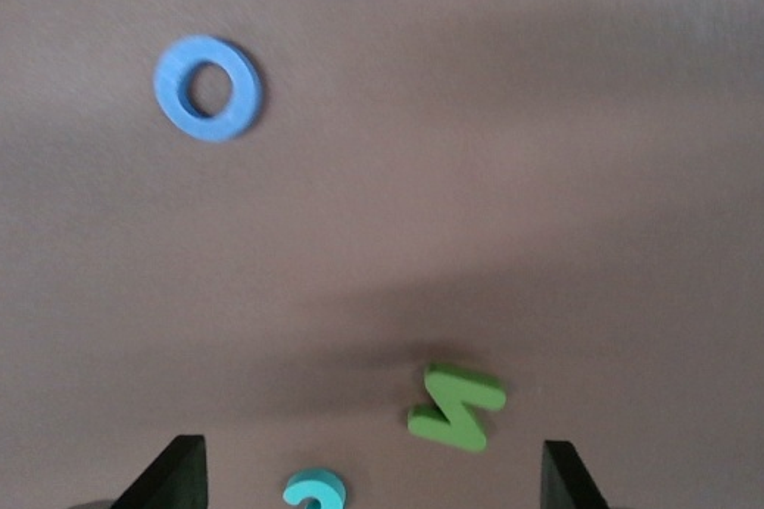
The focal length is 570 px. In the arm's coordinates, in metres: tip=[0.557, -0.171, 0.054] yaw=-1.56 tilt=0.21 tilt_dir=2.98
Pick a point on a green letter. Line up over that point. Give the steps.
Green letter: at (455, 406)
Going straight down, the gripper lands at: (389, 369)
Error right in the image: about 0.026 m
Error up in the image: about -0.012 m
Image right, in the arm's axes = (cos(yaw), sin(yaw)) = (cos(-1.56), sin(-1.56)) = (0.011, -1.000)
Image up, in the arm's axes = (-sin(yaw), cos(yaw)) = (1.000, 0.011)
Move = error right * image right + error up * image up = 0.026 * (0.011, -1.000) + (-0.012) * (1.000, 0.011) = (-0.012, -0.026) m
New position = tip + move = (0.557, -0.171) + (-0.012, -0.026) = (0.545, -0.197) m
Length of the move = sqrt((-0.012)^2 + (-0.026)^2) = 0.029 m
Lined up before the move (within 0.02 m)? 0.029 >= 0.02, so no
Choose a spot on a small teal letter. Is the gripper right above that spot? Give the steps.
Small teal letter: at (315, 497)
Going straight down, the gripper lands at: (389, 369)
Error right in the image: about -0.032 m
Error up in the image: about -0.056 m
Image right, in the arm's axes = (cos(yaw), sin(yaw)) = (cos(-1.56), sin(-1.56)) = (0.011, -1.000)
Image up, in the arm's axes = (-sin(yaw), cos(yaw)) = (1.000, 0.011)
Move = error right * image right + error up * image up = -0.032 * (0.011, -1.000) + (-0.056) * (1.000, 0.011) = (-0.056, 0.031) m
New position = tip + move = (0.557, -0.171) + (-0.056, 0.031) = (0.501, -0.140) m
Length of the move = sqrt((-0.056)^2 + 0.031^2) = 0.064 m
Lined up (within 0.02 m)? 0.064 >= 0.02, so no
